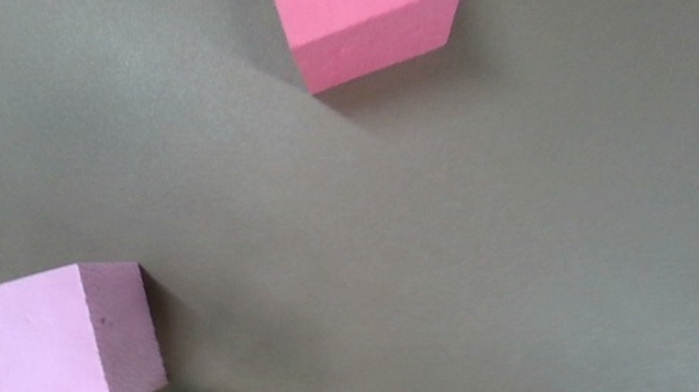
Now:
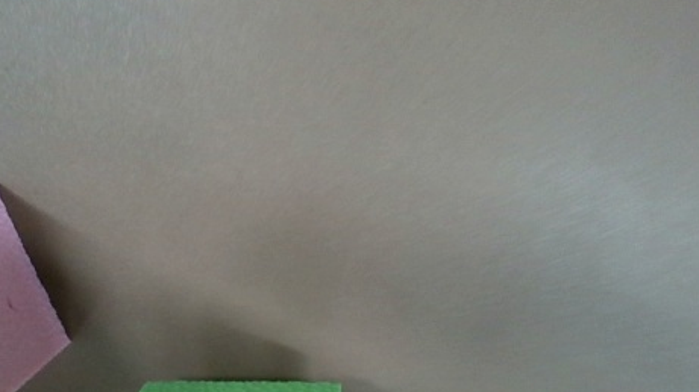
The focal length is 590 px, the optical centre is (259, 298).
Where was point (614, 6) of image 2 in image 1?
[570, 206]
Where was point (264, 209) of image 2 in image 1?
[317, 309]
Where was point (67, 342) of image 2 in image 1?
[166, 382]
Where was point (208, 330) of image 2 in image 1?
[265, 389]
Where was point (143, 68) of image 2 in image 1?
[249, 207]
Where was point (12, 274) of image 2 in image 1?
[141, 328]
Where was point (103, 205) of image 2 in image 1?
[208, 291]
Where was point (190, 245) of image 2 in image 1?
[262, 327]
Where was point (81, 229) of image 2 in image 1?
[190, 305]
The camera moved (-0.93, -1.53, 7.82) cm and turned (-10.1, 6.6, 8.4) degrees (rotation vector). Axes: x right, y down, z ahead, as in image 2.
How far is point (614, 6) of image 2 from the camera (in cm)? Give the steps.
Match in image 1: (570, 206)
Lens distortion: small
Without the rotation = (570, 206) rotated by (10.1, -6.6, -8.4) degrees = (477, 63)
Disparity in x = 477 - 614 = -137 px
Pixels from centre = 477 - 259 = 218 px
Depth = (focal length * move right - pixels from centre * move ahead) / disparity = (590 * (-0.93) - 218 * 7.82) / (-137) = (-548.7 - 1704.76) / (-137) = -2253.46 / (-137) = 16.4 cm
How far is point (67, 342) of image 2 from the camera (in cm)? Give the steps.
Match in image 1: (166, 382)
Lens distortion: small
Without the rotation = (166, 382) rotated by (10.1, -6.6, -8.4) degrees = (102, 296)
Disparity in y = 296 - 342 = -46 px
Pixels from centre = 296 - 298 = -2 px
Depth = (focal length * move down - pixels from centre * move ahead) / disparity = (590 * (-1.53) - (-2) * 7.82) / (-46) = (-902.7 - (-15.64)) / (-46) = -887.06 / (-46) = 19.3 cm
